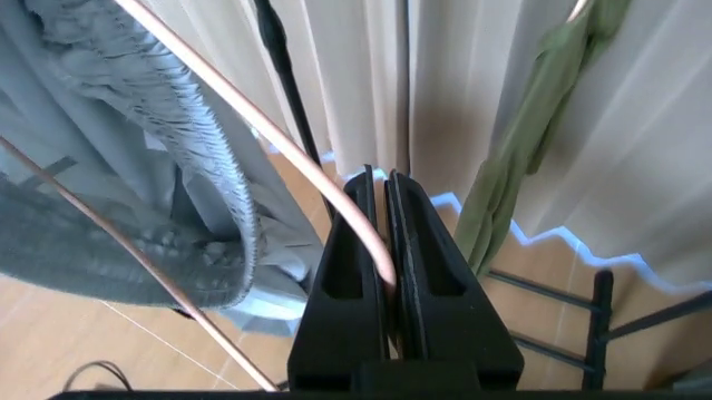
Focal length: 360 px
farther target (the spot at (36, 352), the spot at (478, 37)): the spot at (36, 352)
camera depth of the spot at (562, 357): 92.8 cm
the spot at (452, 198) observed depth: 113.9 cm
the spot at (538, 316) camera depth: 98.9 cm
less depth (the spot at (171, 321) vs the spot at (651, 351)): the spot at (651, 351)
